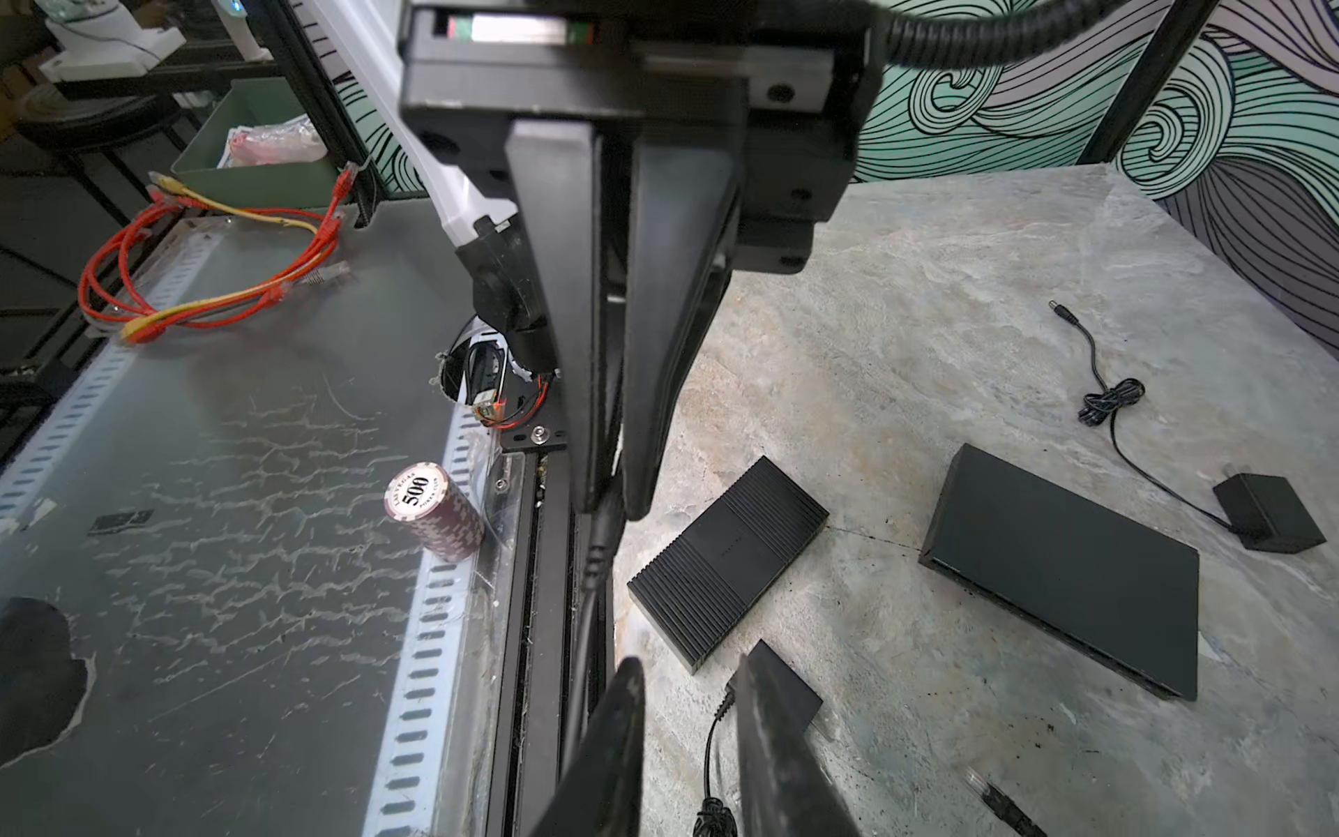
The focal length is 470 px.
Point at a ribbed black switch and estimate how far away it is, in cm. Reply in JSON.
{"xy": [727, 562], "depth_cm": 32.9}
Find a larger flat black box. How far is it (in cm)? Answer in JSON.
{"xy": [1065, 572], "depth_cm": 32.2}
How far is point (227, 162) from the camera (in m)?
0.600
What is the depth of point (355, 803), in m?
0.274
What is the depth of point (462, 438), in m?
0.414
